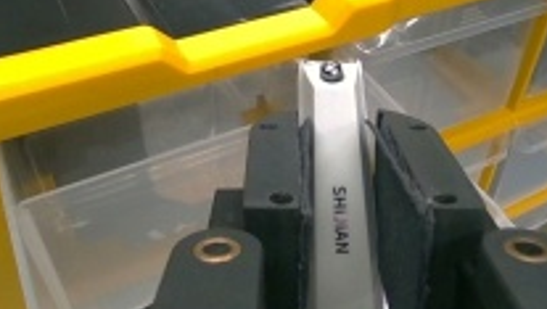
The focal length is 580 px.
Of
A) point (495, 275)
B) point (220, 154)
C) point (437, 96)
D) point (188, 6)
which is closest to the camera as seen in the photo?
point (495, 275)

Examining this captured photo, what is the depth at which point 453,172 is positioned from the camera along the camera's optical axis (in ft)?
0.276

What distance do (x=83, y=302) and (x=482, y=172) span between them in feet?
0.768

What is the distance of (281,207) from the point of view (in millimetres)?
76

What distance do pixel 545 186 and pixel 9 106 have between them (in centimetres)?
35.5

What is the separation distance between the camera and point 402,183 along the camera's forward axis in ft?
0.273

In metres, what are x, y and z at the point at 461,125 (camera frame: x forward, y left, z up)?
(0.295, -0.097, 0.015)

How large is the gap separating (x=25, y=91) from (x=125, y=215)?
0.152 feet

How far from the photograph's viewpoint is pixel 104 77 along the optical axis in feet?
0.537

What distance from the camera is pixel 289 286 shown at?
78mm

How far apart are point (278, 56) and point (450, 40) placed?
0.263ft

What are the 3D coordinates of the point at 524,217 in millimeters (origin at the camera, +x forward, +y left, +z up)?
(398, -174, -44)

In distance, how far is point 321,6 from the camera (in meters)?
0.198

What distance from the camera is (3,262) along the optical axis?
189mm

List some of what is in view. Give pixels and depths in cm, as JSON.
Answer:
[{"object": "organizer", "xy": [117, 62], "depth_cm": 16.5}, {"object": "slim white stick", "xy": [339, 246], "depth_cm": 8.7}]

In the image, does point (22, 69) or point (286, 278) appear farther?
point (22, 69)

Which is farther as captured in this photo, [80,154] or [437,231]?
[80,154]

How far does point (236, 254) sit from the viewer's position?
7.1 centimetres
